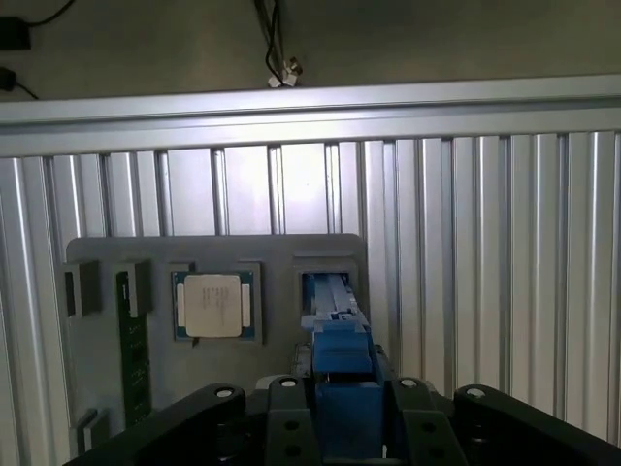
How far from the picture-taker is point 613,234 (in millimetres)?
266

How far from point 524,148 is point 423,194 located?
77mm

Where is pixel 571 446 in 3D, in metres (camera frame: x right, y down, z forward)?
(0.056, 0.044, 0.080)

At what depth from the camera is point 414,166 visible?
0.26m

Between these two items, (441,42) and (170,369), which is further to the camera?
(441,42)

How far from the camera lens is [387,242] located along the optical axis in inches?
10.51

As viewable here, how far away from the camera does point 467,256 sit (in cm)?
26.7

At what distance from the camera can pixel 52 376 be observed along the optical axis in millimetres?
274

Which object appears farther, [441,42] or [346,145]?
[441,42]

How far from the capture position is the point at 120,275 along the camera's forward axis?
23.9 centimetres

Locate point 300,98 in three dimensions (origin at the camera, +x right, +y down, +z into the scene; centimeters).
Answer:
(-0.7, -9.4, 25.9)

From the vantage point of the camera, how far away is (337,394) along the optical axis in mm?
114

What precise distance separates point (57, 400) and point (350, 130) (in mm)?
287

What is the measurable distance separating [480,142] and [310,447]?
0.24 m

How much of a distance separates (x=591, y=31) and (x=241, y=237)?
124.7 cm

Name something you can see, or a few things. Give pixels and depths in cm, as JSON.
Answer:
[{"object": "disk", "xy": [341, 357], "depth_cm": 12.2}]

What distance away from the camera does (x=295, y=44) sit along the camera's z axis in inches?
40.62
